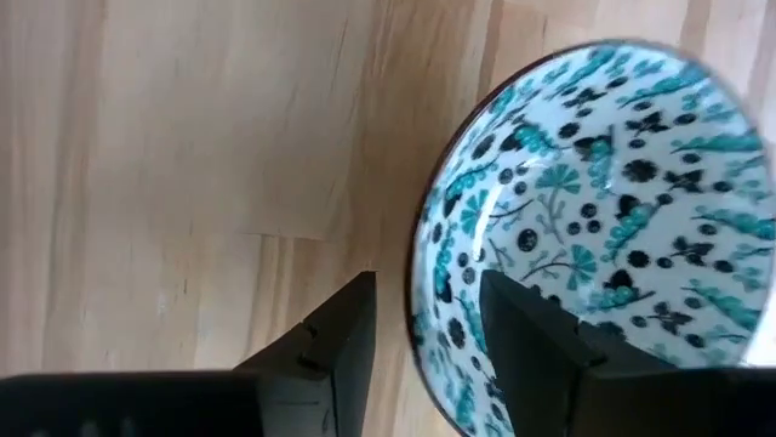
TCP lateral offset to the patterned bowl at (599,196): right 6.7 cm
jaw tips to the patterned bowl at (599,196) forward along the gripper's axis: 4.5 cm
